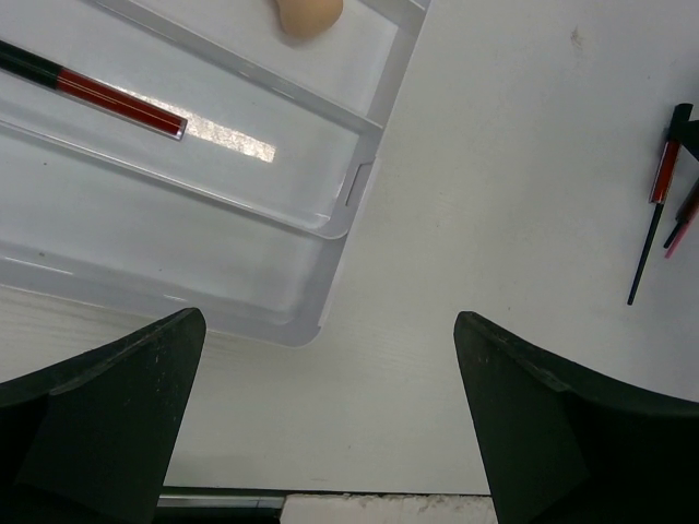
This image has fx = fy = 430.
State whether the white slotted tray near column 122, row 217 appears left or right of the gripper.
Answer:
Left
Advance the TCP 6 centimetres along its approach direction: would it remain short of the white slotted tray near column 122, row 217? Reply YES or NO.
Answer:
YES
